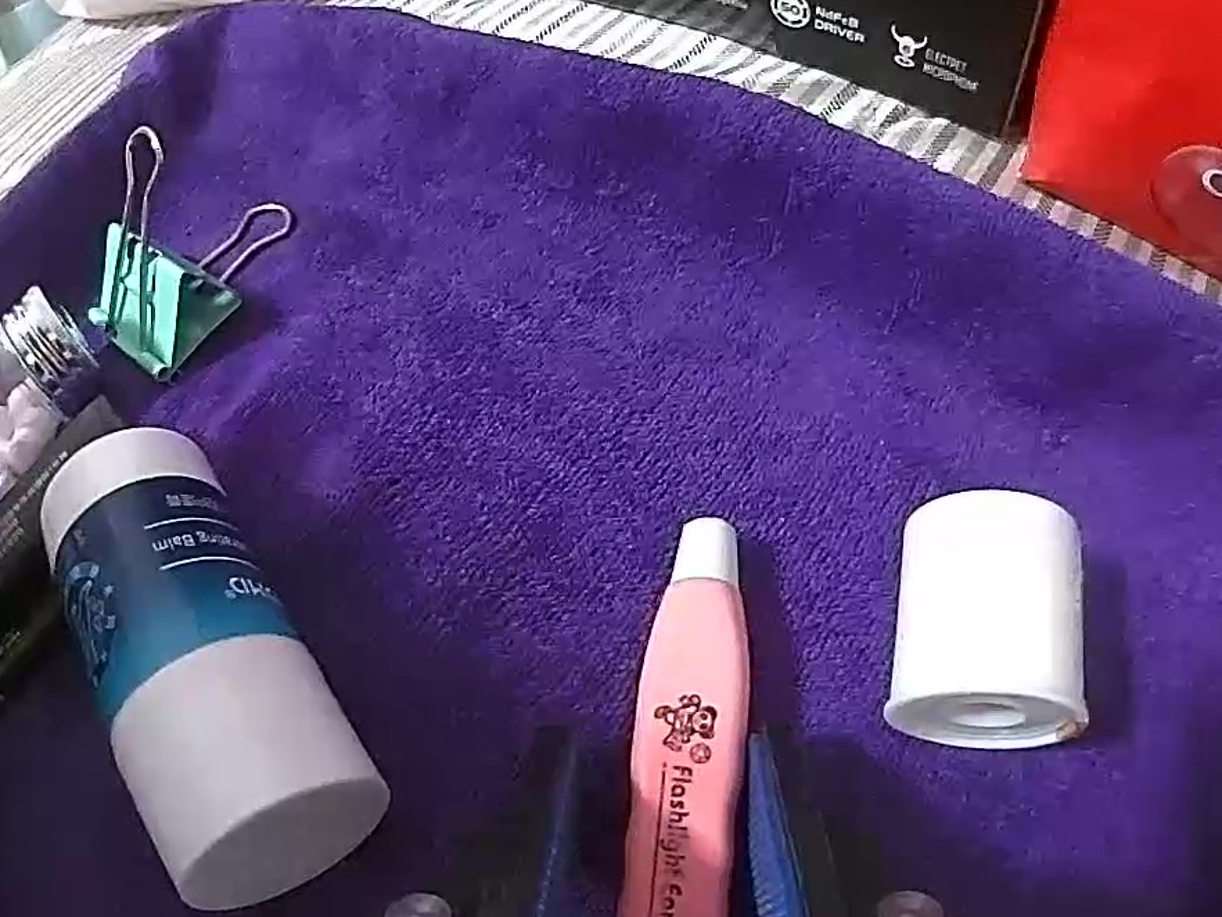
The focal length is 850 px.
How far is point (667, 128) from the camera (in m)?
0.15
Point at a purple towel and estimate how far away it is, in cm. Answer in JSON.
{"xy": [784, 315], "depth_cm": 15.7}
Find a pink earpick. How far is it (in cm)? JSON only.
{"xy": [679, 813], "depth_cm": 11.0}
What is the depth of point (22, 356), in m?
0.14
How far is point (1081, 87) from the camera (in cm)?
15.9
